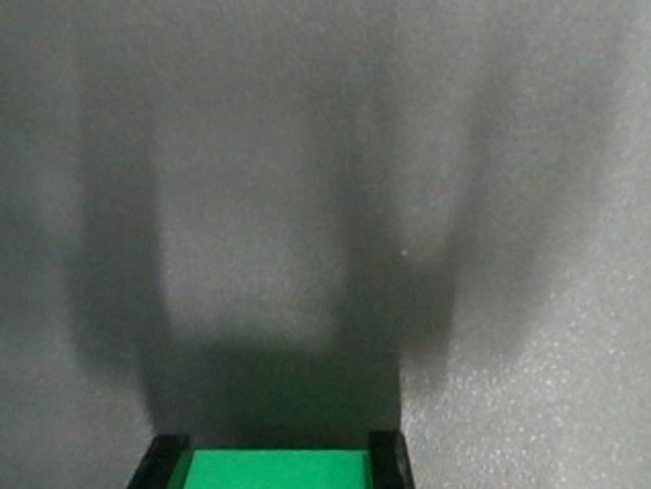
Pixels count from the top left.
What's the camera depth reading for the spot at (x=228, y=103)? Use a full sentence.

The spot at (x=228, y=103) sits 14.1cm from the camera.

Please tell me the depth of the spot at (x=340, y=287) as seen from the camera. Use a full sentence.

The estimated depth of the spot at (x=340, y=287) from the camera is 15.3cm.

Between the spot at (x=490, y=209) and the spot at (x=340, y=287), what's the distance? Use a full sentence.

Taking depth into account, the spot at (x=490, y=209) and the spot at (x=340, y=287) are 3.2cm apart.

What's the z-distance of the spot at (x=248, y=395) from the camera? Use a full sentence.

The estimated depth of the spot at (x=248, y=395) from the camera is 16.5cm.

